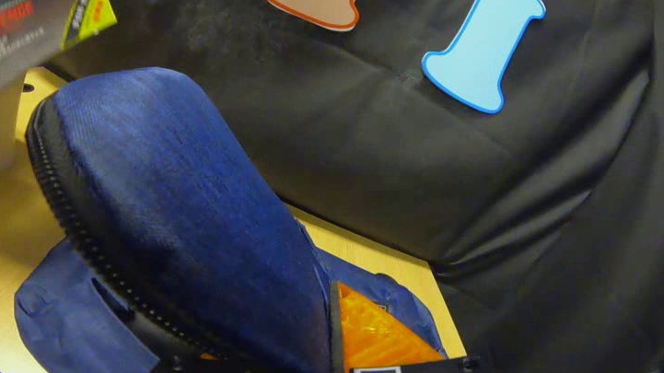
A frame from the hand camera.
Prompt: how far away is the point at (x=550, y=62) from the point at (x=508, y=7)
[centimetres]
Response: About 14.1cm, straight-line.

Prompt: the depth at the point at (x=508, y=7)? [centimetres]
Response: 34.1cm from the camera.

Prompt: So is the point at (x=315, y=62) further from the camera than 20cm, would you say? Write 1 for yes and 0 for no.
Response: 1

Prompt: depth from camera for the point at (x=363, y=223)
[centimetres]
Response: About 53.9cm from the camera.

